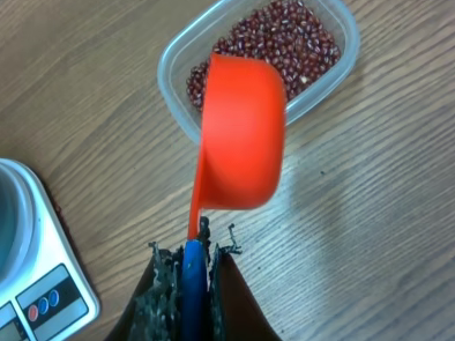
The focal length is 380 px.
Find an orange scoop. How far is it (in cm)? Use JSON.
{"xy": [243, 135], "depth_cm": 11.8}
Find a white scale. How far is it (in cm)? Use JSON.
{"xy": [37, 304], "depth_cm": 37.5}
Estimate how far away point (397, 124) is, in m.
0.327
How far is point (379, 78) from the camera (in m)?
0.340
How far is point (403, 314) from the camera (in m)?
0.296
